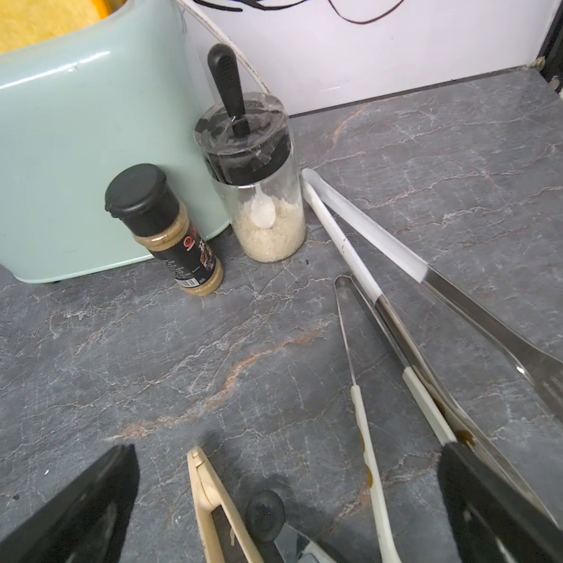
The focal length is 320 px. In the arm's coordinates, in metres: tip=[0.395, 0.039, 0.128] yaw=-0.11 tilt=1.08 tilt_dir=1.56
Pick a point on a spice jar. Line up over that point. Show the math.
Spice jar: at (141, 202)
Going straight down, the gripper lands at: (323, 488)
Gap right in the image ≈ -0.092 m
Gap up in the image ≈ 0.130 m
Image right, in the arm's axes = (cos(yaw), sin(yaw)) = (cos(-0.11), sin(-0.11)) = (0.994, -0.110)
Image up, in the arm's axes = (-sin(yaw), cos(yaw)) = (0.110, 0.994)
Move = gap right × image right + gap up × image up = -0.092 × (0.994, -0.110) + 0.130 × (0.110, 0.994) = (-0.077, 0.139) m
Goal = tip + move = (0.395, 0.039) + (-0.077, 0.139) = (0.318, 0.178) m
Length of the move = √((-0.077)² + 0.139²) = 0.159 m
Lined up before moving (within 0.02 m)? 0.159 ≥ 0.02, so no
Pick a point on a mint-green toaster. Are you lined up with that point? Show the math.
Mint-green toaster: at (3, 139)
Going straight down, the gripper lands at: (323, 488)
Gap right in the image ≈ -0.172 m
Gap up in the image ≈ 0.159 m
Image right, in the arm's axes = (cos(yaw), sin(yaw)) = (cos(-0.11), sin(-0.11)) = (0.994, -0.110)
Image up, in the arm's axes = (-sin(yaw), cos(yaw)) = (0.110, 0.994)
Move = gap right × image right + gap up × image up = -0.172 × (0.994, -0.110) + 0.159 × (0.110, 0.994) = (-0.153, 0.177) m
Goal = tip + move = (0.395, 0.039) + (-0.153, 0.177) = (0.242, 0.216) m
Length of the move = √((-0.153)² + 0.177²) = 0.234 m
Lined up (within 0.02 m)? 0.234 ≥ 0.02, so no
